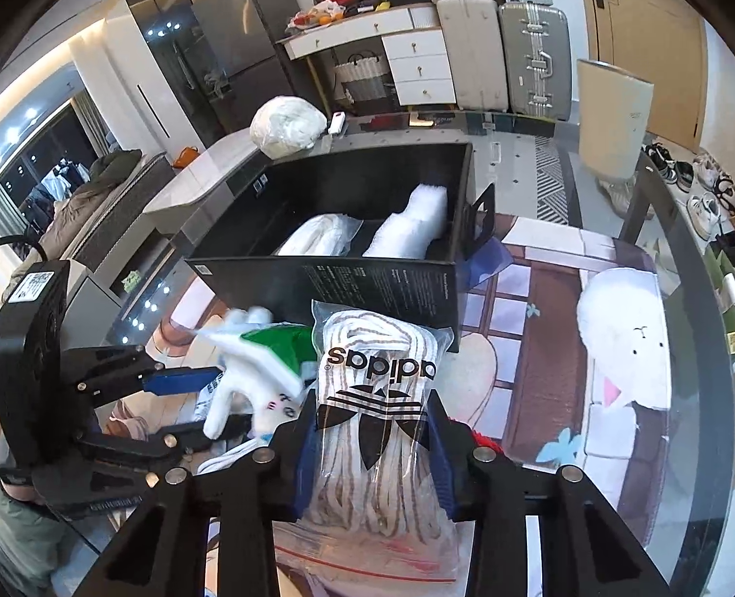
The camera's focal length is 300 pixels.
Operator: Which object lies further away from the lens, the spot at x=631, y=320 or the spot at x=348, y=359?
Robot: The spot at x=631, y=320.
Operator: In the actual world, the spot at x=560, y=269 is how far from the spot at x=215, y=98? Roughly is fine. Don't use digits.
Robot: One hundred eight inches.
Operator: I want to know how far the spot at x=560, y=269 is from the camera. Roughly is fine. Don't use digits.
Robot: Seven inches.
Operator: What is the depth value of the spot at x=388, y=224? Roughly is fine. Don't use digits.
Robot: Seven inches.
